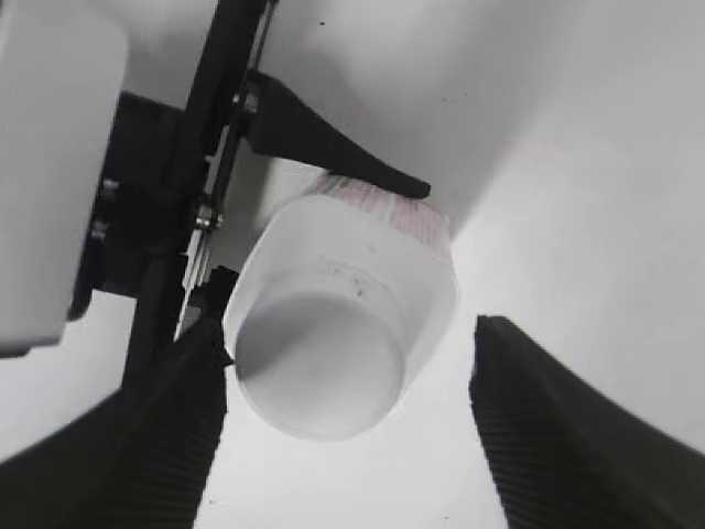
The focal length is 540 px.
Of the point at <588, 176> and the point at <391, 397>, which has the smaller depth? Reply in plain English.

The point at <391, 397>, by the look of it.

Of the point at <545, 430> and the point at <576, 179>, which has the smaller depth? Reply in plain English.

The point at <545, 430>, by the look of it.

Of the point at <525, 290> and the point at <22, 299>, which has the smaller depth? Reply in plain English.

The point at <22, 299>, by the look of it.

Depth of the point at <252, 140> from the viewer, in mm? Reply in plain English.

I'd estimate 170 millimeters.

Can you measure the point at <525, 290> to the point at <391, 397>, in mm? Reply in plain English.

About 133 millimeters apart.

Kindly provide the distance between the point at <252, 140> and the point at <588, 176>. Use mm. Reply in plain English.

It comes to 136 millimeters.

